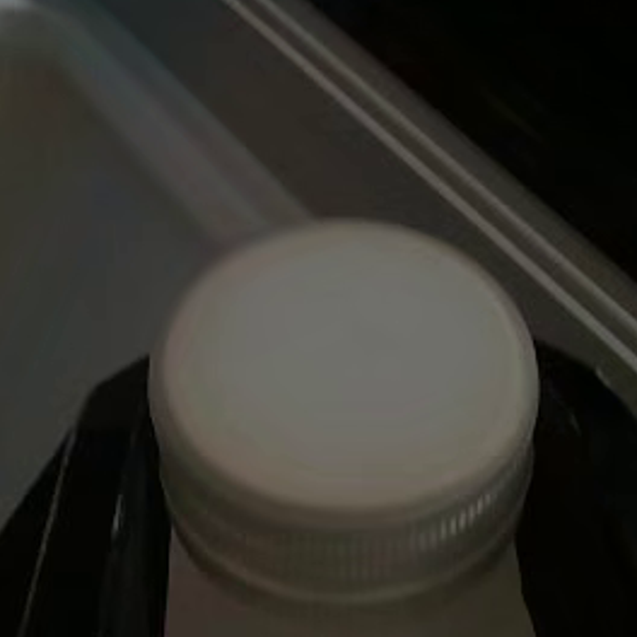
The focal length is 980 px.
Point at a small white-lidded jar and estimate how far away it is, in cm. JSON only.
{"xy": [346, 372], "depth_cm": 8.5}
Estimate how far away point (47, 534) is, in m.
0.07
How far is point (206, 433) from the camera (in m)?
0.08
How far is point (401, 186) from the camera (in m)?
0.21
